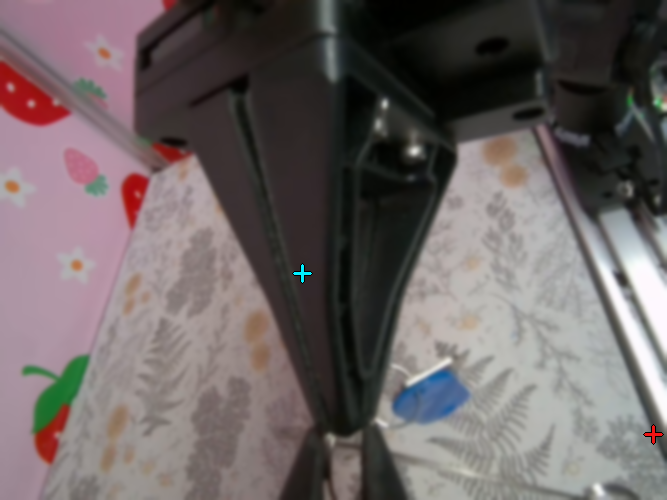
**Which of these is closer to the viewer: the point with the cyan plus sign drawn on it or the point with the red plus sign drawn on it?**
The point with the cyan plus sign drawn on it.

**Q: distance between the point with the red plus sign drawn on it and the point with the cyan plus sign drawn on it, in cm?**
~32cm.

